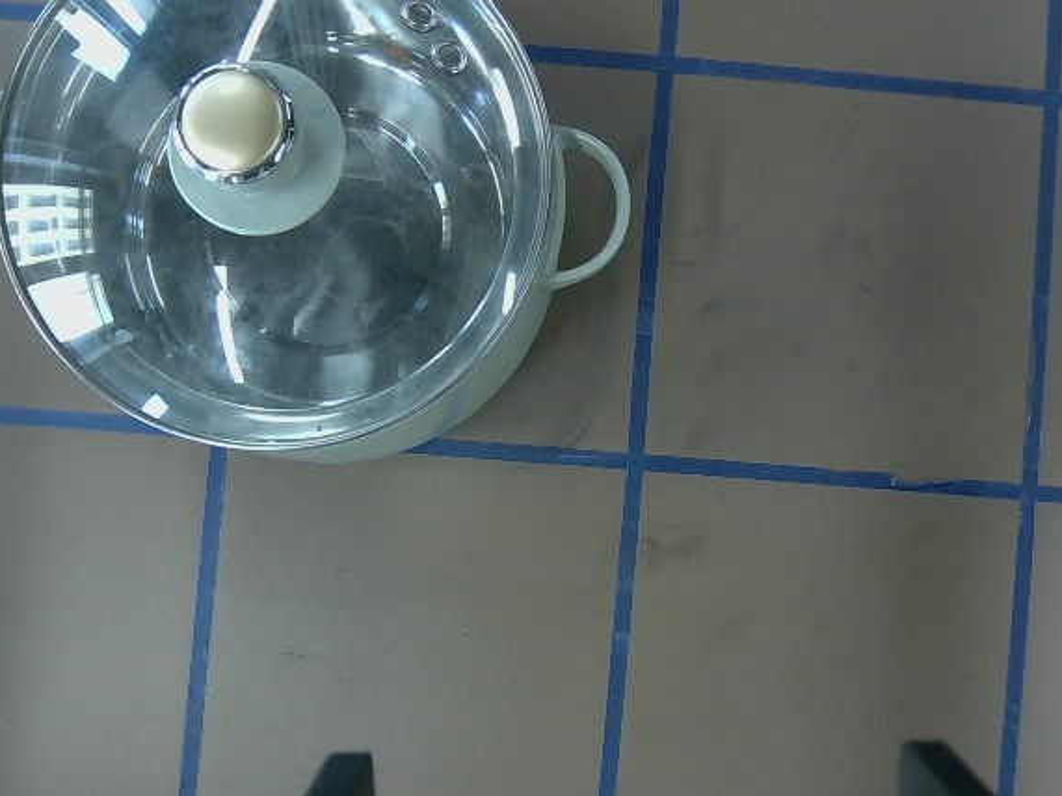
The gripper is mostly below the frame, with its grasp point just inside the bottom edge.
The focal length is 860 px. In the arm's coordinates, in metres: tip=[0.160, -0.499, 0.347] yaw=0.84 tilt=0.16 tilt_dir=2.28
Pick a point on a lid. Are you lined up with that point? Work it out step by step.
Lid: at (274, 205)
Going straight down, the gripper lands at: (577, 583)
Offset right in the image ≈ -0.122 m
Offset up in the image ≈ 0.166 m
Image right, in the arm's axes = (cos(yaw), sin(yaw)) = (cos(0.84), sin(0.84)) = (0.667, 0.745)
Image up, in the arm's axes = (-sin(yaw), cos(yaw)) = (-0.745, 0.667)
Move = offset right × image right + offset up × image up = -0.122 × (0.667, 0.745) + 0.166 × (-0.745, 0.667) = (-0.205, 0.020) m
New position = tip + move = (0.160, -0.499) + (-0.205, 0.020) = (-0.045, -0.479) m
Distance to move = √((-0.205)² + 0.020²) = 0.206 m
Lined up (within 0.02 m)? 0.206 ≥ 0.02, so no
